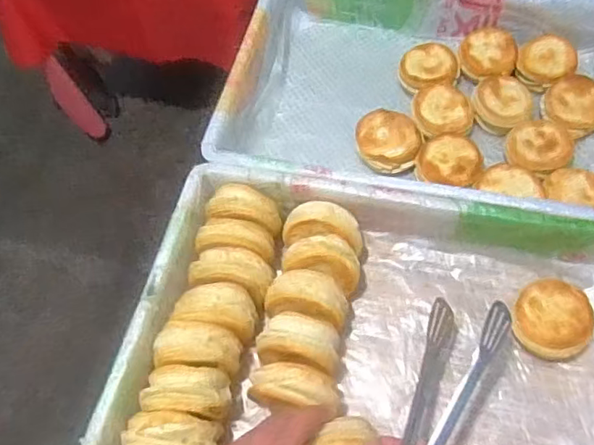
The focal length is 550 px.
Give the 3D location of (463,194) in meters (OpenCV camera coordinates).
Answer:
(0.215, -0.036, 0.687)

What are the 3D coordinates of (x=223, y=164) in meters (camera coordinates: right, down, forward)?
(-0.096, -0.079, 0.745)

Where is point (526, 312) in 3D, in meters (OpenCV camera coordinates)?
(0.295, 0.115, 0.685)

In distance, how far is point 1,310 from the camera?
68.15 inches

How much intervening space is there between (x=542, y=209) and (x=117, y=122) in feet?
5.402

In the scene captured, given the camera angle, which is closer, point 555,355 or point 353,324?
point 555,355

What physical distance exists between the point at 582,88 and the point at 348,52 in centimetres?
40.7

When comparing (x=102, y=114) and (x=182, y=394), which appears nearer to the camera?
(x=182, y=394)

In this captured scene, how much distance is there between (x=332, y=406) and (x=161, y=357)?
0.662ft

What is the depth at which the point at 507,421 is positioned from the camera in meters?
0.667

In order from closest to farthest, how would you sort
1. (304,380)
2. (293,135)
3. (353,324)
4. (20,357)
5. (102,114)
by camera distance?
(304,380) → (353,324) → (293,135) → (20,357) → (102,114)

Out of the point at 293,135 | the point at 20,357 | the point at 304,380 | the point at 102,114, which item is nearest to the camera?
the point at 304,380

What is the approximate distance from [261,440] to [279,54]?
62.4 centimetres

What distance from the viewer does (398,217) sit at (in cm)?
71.9

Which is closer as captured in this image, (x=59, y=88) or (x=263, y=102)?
(x=263, y=102)

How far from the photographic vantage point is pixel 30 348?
171.6 centimetres

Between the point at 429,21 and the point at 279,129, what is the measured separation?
33.4 centimetres

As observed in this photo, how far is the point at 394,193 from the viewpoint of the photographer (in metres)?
0.697

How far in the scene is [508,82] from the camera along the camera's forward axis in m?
0.860

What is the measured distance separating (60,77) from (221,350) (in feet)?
4.659

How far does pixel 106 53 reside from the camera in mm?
1848

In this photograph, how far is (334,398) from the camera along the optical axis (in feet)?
2.109

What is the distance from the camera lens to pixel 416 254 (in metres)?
0.767
